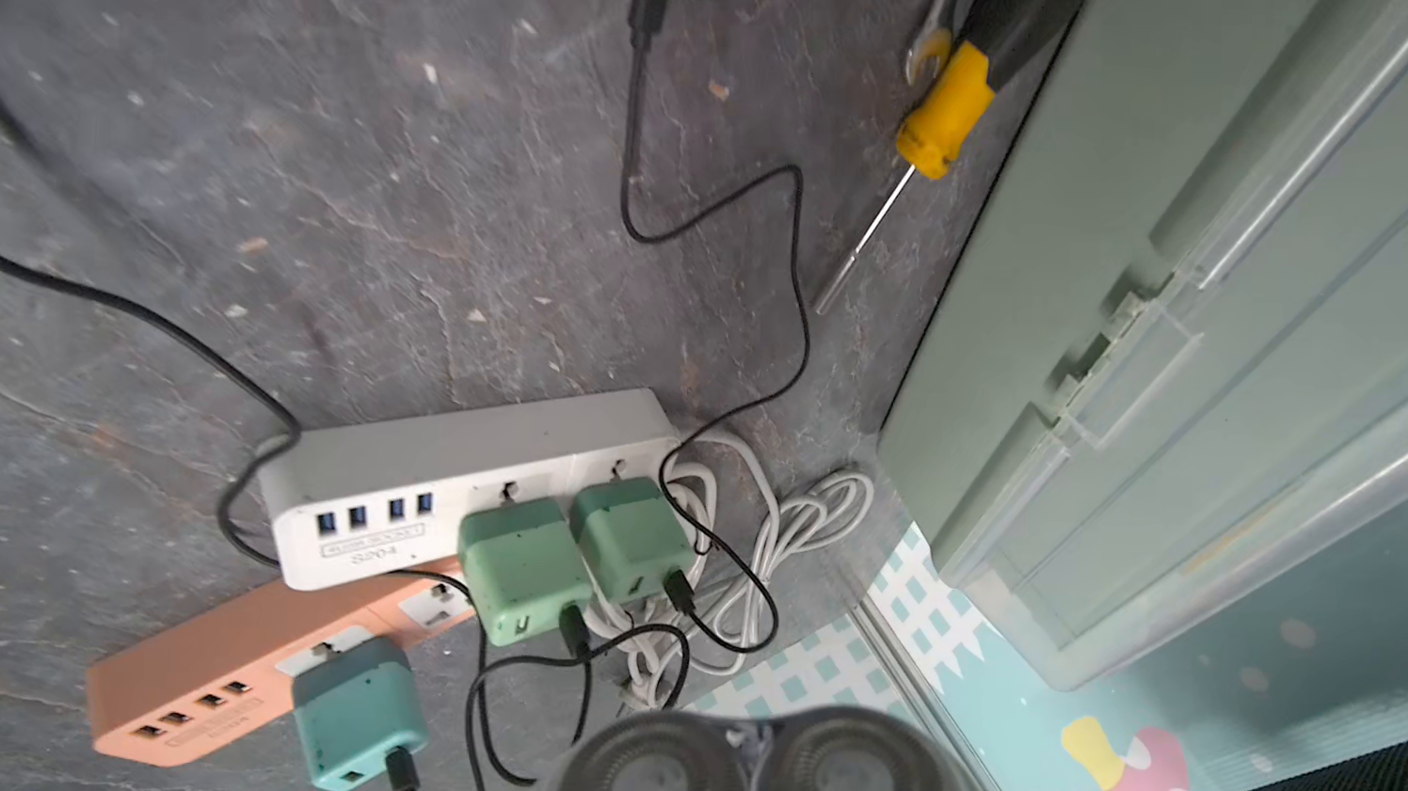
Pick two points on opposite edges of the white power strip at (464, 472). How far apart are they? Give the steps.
Actual size ~ 15.3 cm
Opposite edges: (270, 521), (669, 422)
Size in pixels = sqrt((669 - 270)**2 + (521 - 422)**2) = 411 px
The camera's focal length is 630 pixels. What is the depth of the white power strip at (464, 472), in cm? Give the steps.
Distance from the camera = focal length * actual size / size in pixels = 630 * 15.3 / 411 = 23.5 cm
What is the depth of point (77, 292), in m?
0.14
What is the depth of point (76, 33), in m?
0.13
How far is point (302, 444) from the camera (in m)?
0.22
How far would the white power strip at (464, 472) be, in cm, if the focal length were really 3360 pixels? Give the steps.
Distance from the camera = focal length * actual size / size in pixels = 3360 * 15.3 / 411 = 125.1 cm
